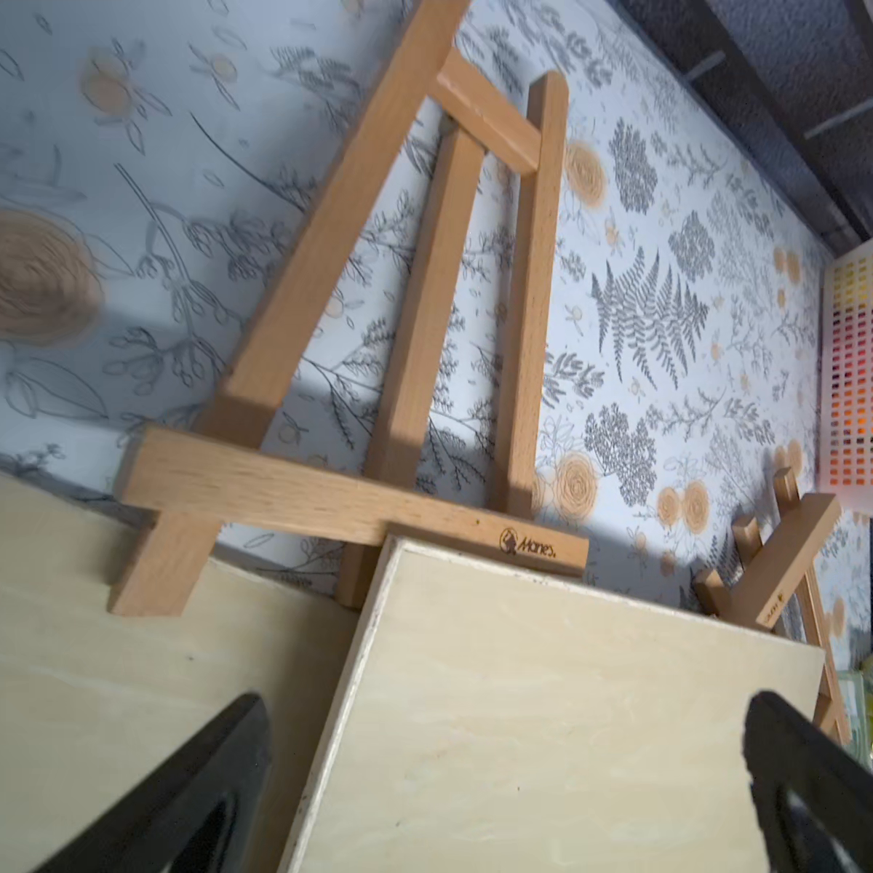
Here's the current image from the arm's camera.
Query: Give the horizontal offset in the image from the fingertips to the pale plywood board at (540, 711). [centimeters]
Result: right: 1.7 cm
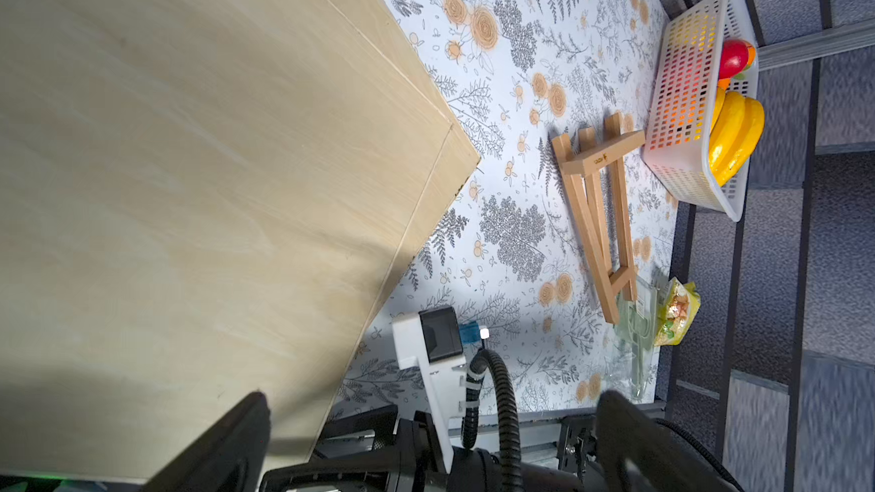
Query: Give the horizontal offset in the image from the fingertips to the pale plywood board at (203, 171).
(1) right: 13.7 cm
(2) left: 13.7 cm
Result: (2)
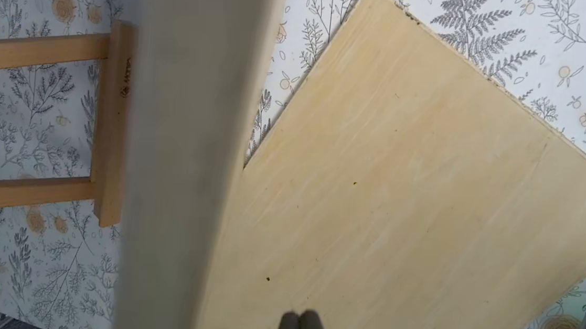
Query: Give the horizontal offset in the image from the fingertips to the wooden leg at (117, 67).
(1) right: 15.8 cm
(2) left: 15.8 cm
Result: (2)
